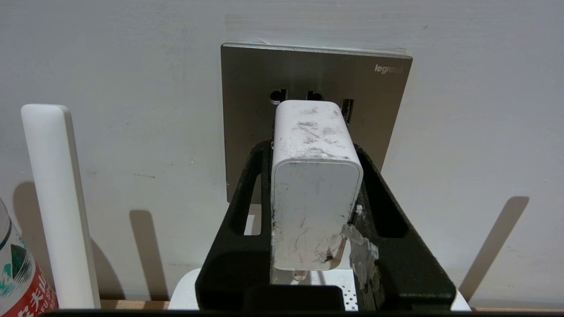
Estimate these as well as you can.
nearer of the grey wall socket and the scuffed white adapter	The scuffed white adapter
estimated width of the scuffed white adapter	3.1 cm
the scuffed white adapter end-to-end length	7.2 cm
